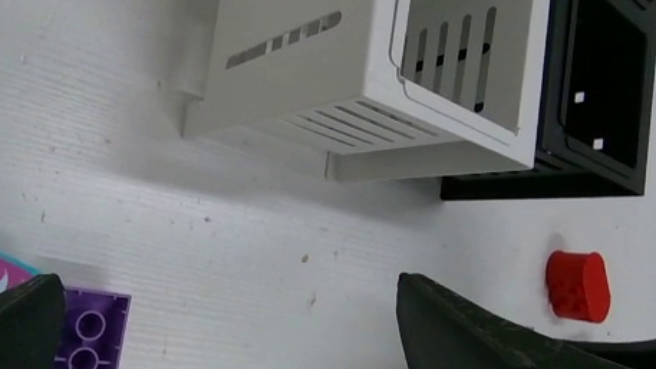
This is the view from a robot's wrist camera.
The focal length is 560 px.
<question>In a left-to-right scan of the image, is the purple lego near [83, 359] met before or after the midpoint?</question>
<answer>before</answer>
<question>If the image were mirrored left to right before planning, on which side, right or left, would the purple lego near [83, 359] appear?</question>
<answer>right</answer>
